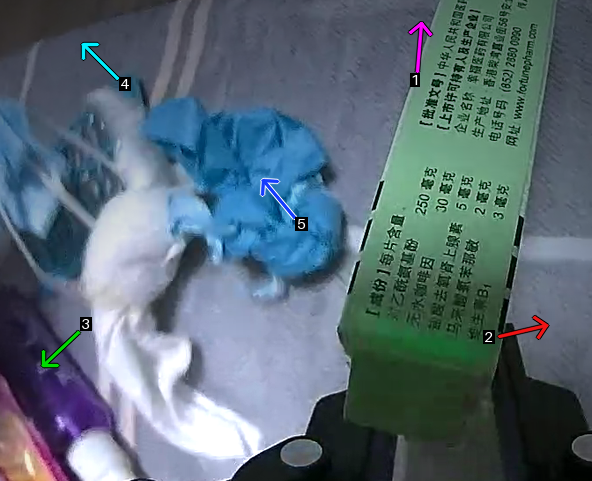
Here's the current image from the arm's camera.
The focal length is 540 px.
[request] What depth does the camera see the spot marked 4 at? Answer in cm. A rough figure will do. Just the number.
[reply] 27
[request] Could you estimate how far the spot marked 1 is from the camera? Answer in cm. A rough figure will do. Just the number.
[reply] 19
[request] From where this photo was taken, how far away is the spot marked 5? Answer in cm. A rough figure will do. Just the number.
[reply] 18
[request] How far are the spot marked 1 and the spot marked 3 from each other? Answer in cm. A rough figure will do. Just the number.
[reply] 21
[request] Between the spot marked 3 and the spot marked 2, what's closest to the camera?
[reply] spot marked 2
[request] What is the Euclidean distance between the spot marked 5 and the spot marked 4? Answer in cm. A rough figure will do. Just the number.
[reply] 17
